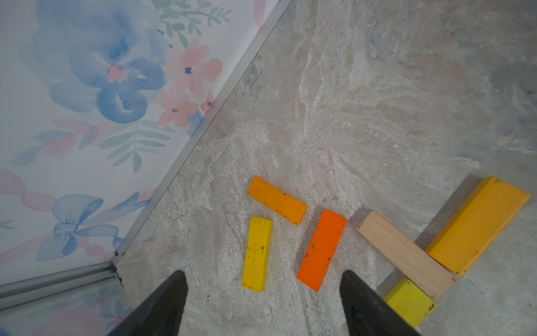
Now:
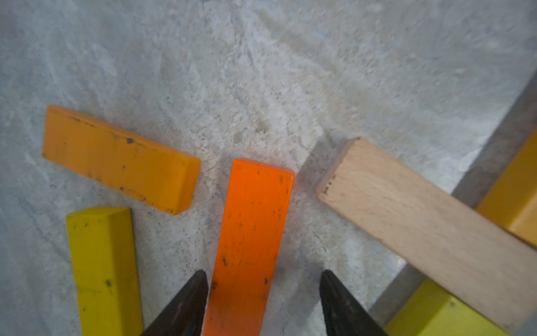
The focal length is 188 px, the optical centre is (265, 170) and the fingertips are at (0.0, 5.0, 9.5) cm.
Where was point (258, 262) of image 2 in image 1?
[326, 250]
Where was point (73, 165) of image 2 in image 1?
[259, 198]
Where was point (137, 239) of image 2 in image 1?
[272, 233]
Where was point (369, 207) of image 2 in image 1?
[376, 236]
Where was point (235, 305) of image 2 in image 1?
[313, 266]
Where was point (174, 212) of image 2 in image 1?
[296, 224]
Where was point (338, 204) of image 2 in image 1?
[364, 233]
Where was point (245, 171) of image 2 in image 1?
[327, 214]
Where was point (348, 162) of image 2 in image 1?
[368, 218]
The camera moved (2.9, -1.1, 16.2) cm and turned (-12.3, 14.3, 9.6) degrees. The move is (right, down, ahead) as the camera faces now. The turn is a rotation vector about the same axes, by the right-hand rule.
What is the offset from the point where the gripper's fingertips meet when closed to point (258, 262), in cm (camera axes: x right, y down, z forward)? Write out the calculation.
Same point in image 1: (326, 250)
Lens distortion: small, but non-square pixels can throw off triangulation
Depth ≈ 8.7 cm
Right of the camera ≈ -0.3 cm
Down from the camera ≈ 4.0 cm
From the fingertips = (right, down, depth) - fingertips = (-0.3, 4.0, 8.7) - (0.0, 5.0, 9.5) = (-0.3, -1.0, -0.8) cm
Would the fingertips close on that exact spot? maybe
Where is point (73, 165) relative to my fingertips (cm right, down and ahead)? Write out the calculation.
Same point in image 1: (259, 198)
Lens distortion: small
Without the rotation = (259, 198) rotated by (12.3, -14.3, -9.6) degrees = (213, 162)
Parallax in x = 213 - 73 = 140 px
Pixels from centre = 213 - 265 = -52 px
Depth = (focal length · move right - pixels from centre · move ahead) / parallax = (188 · 2.9 - (-52) · 16.2) / 140 = (545.2 - (-842.4)) / 140 = 1387.6 / 140 = 9.9 cm
Right of the camera = (x - centre x) · depth / focal length = (73 - 265) · 9.9 / 188 = -10.1 cm
Down from the camera = (y - centre y) · depth / focal length = (165 - 170) · 9.9 / 188 = -0.3 cm
From the fingertips = (right, down, depth) - fingertips = (-10.1, -0.3, 9.9) - (0.0, 5.0, 9.5) = (-10.1, -5.3, 0.4) cm
Would the fingertips close on that exact spot? no
